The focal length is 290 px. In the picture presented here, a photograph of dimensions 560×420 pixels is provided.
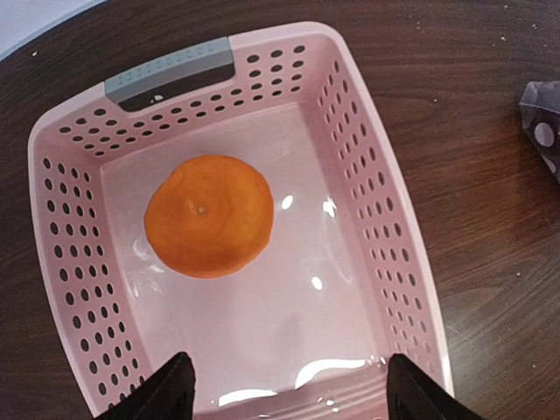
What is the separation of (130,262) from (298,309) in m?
0.137

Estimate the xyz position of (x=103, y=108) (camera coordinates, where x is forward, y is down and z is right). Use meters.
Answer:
(0.151, -0.069, -0.115)

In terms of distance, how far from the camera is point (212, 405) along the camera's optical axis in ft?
0.660

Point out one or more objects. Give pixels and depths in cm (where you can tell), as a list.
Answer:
- pink basket [359,201]: 19.8 cm
- orange toy fruit [208,215]: 16.1 cm
- bag [542,122]

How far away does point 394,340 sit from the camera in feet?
0.658

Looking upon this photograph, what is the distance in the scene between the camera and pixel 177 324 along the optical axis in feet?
0.679

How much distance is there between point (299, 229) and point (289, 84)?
108 mm

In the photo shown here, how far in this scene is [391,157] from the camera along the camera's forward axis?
14.4 centimetres

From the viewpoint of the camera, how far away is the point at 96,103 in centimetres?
14.4

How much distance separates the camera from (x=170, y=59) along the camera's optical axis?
144mm

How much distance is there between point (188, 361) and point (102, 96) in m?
0.153

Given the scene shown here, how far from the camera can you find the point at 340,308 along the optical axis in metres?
0.215

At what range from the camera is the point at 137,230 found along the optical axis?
0.212m

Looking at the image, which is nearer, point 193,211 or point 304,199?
point 193,211

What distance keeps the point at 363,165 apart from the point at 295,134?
0.073 m

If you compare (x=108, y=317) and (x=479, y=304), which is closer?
(x=108, y=317)

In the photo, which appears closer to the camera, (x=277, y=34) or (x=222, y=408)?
(x=277, y=34)

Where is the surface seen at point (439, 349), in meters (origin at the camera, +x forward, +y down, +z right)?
(0.136, 0.072, 0.084)
